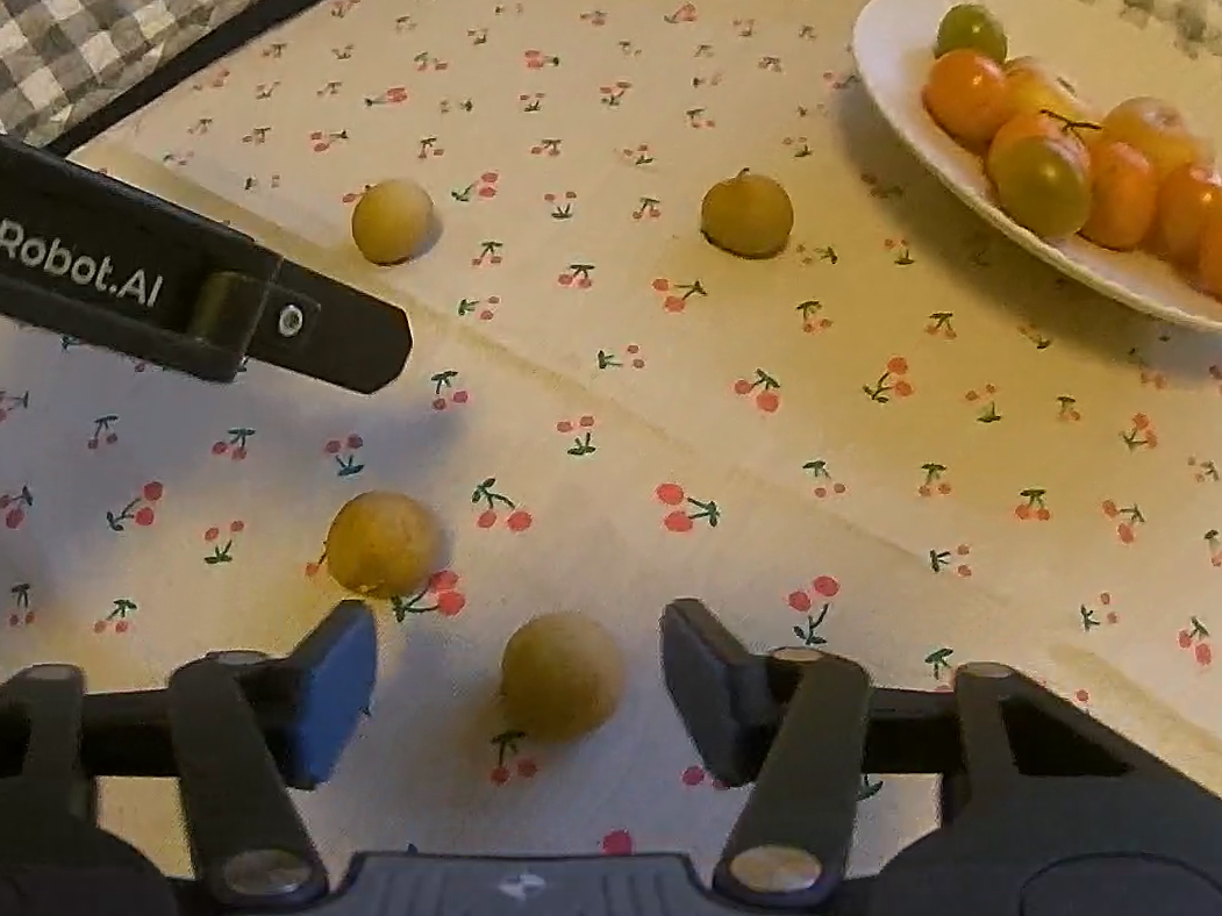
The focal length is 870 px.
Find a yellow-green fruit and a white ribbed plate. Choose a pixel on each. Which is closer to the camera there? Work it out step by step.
Yellow-green fruit: pixel (561, 670), depth ≈ 17.4 cm
White ribbed plate: pixel (1116, 61), depth ≈ 29.4 cm
Comparison: 17.4 < 29.4
Closer to the camera: yellow-green fruit
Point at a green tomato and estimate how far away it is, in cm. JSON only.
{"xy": [974, 29], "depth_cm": 27.4}
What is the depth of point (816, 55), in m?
0.346
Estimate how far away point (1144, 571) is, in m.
0.196
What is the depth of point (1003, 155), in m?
0.231
